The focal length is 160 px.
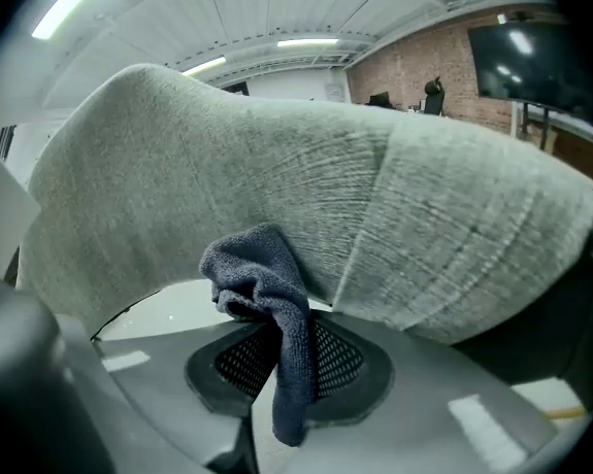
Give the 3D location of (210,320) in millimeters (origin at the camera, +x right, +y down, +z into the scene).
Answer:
(-433, 429, 681)

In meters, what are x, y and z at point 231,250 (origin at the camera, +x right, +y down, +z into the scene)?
(-0.041, 0.009, 0.094)

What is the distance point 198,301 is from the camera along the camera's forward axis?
79.6cm

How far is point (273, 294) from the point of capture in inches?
3.27

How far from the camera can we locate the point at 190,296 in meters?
0.837

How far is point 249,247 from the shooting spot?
9.3 centimetres

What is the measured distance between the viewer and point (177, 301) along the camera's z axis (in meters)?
0.813

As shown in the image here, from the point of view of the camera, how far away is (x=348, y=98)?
3.720m

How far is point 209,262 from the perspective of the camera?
94 mm

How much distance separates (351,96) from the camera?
357.7cm

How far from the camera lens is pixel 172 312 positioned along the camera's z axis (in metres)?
0.747
